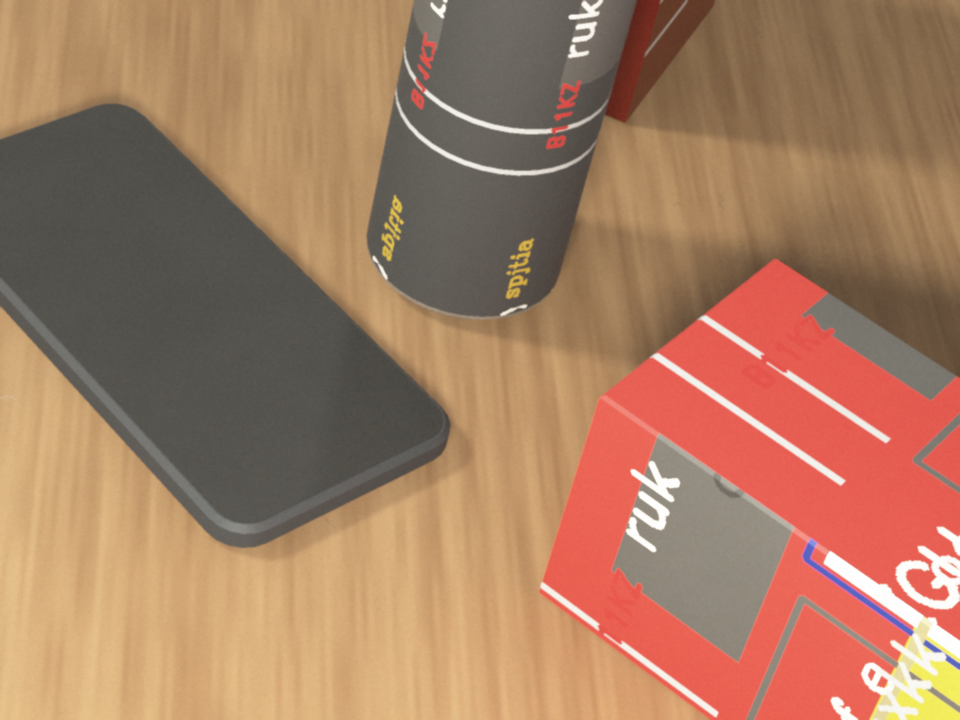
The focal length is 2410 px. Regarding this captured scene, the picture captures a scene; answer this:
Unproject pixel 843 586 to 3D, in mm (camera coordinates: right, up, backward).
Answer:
(76, -47, -504)

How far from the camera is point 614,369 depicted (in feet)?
2.069

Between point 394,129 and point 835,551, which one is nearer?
point 835,551

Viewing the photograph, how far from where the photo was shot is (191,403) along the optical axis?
22.91 inches

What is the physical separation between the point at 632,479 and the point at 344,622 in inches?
3.02

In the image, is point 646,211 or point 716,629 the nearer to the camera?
point 716,629

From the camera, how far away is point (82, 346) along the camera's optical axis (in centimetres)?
58.9

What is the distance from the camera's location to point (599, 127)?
606 millimetres

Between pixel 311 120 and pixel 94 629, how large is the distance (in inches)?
7.73

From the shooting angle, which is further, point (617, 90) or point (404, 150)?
point (617, 90)

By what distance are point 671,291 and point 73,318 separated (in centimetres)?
16.5

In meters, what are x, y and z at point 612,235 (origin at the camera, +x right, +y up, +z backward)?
(0.037, 0.035, -0.670)

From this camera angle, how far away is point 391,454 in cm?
58.2

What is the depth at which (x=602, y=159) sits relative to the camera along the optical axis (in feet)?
2.275

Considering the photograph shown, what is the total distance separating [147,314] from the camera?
60.1 cm

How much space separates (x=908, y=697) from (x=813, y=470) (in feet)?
0.171

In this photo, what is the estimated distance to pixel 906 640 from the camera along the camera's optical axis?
49.9cm
